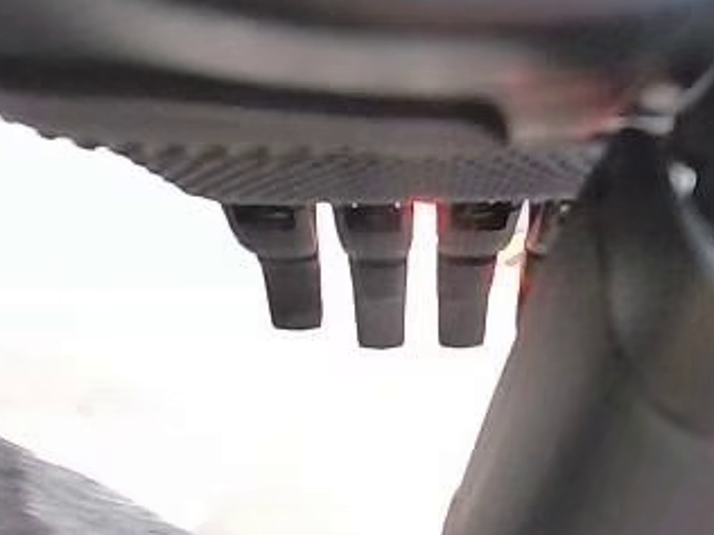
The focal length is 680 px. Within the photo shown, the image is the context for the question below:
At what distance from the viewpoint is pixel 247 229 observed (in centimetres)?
14.6

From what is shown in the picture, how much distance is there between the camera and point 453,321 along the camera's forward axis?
0.587ft

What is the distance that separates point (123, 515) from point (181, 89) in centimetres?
53.0

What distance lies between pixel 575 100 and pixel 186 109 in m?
0.033

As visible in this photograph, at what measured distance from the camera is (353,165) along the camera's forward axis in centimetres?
8.8

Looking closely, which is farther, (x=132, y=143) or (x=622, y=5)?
(x=132, y=143)

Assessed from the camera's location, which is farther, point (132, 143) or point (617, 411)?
point (132, 143)

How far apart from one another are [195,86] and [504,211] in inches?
3.15

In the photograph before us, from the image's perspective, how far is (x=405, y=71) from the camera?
2.20 inches

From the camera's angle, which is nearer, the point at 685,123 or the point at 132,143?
the point at 685,123

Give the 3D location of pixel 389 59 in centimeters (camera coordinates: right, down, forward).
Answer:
(0.3, -1.6, 5.5)

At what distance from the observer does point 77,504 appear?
0.502 meters

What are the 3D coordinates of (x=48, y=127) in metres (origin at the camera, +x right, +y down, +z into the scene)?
(-0.028, -0.012, 0.069)

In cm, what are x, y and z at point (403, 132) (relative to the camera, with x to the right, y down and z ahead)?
(0.4, -1.2, 6.4)

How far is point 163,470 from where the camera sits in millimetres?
558

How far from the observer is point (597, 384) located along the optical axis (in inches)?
1.93

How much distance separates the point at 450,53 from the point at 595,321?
0.023 m

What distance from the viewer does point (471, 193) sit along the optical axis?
0.292ft

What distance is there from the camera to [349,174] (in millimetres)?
89
